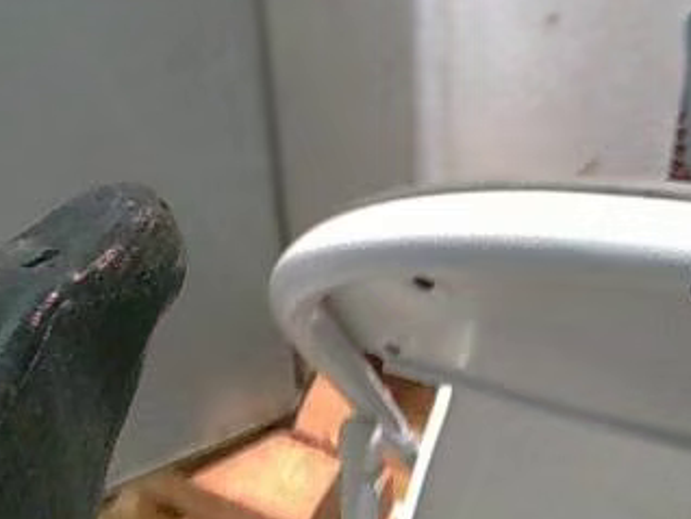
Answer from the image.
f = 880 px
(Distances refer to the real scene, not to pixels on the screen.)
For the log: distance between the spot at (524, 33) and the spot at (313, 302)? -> About 79.8 centimetres
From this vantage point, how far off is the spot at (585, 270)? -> About 18.3 centimetres
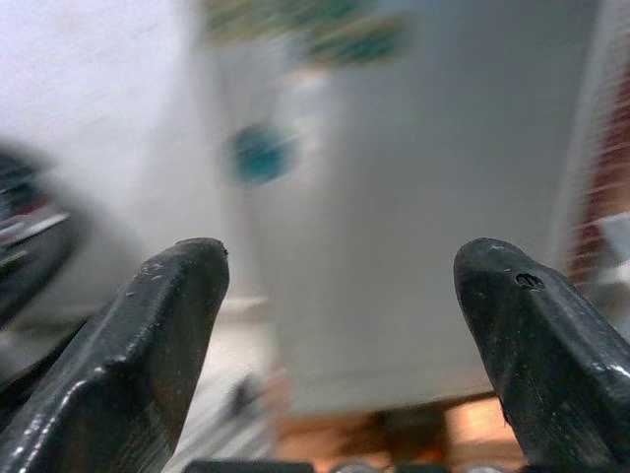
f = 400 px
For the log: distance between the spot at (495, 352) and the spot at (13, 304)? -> About 96.1 centimetres
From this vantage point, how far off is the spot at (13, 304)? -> About 78.3 centimetres
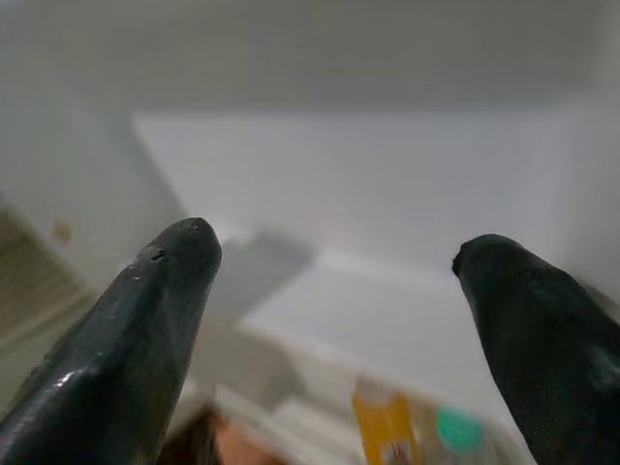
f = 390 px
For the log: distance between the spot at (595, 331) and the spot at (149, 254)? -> About 7.9 centimetres
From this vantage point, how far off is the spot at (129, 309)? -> About 6.3 centimetres
